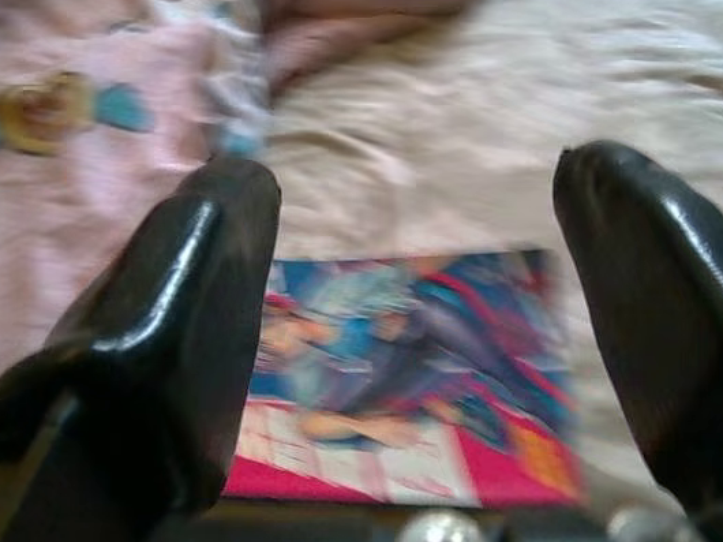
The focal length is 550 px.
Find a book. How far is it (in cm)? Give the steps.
Position in the image: (411, 380)
Edge pixels: (393, 260), (403, 502)
Apparent size = √((403 − 393)² + (502 − 260)²) = 242 px
Real size ≈ 14.6 cm
Distance = focal length × real size ÷ apparent size = 550 × 14.6 ÷ 242 = 33.2 cm
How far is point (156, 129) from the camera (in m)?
0.412
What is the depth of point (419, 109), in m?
0.468
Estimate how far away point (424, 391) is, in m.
0.302
